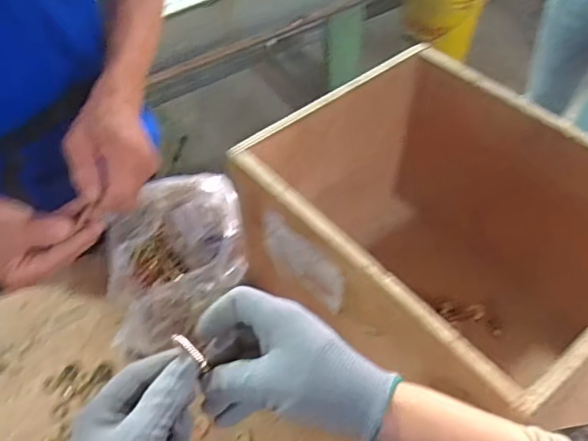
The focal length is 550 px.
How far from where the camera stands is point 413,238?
0.775 meters

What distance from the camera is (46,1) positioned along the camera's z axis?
0.552 meters

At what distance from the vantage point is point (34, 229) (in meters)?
0.517

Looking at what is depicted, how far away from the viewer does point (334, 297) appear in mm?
487

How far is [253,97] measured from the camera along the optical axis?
2.207 m

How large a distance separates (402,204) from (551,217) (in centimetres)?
21.8

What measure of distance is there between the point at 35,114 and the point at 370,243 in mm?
475

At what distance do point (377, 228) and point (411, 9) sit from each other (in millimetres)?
1857

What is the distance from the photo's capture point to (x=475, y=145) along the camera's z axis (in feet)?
2.054

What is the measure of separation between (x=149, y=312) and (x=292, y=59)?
170.6cm

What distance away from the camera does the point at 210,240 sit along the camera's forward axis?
2.210 ft

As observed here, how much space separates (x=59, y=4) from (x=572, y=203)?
56.4 centimetres

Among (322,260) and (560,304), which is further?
(560,304)

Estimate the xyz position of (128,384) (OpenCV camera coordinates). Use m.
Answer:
(-0.110, 0.108, 0.356)

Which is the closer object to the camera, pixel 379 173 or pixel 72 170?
pixel 72 170

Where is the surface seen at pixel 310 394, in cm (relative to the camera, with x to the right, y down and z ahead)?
(1.0, 10.4, 32.7)

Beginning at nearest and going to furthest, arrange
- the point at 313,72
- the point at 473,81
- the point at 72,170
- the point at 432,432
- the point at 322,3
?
the point at 432,432 → the point at 72,170 → the point at 473,81 → the point at 322,3 → the point at 313,72

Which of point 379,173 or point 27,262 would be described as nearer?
point 27,262

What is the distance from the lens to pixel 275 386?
0.334m

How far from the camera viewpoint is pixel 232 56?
1.746 meters

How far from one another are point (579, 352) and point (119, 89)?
0.477m

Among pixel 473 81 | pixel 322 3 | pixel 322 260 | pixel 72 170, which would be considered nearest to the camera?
pixel 322 260

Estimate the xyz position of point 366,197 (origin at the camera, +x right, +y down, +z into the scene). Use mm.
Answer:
(96, -30, 731)
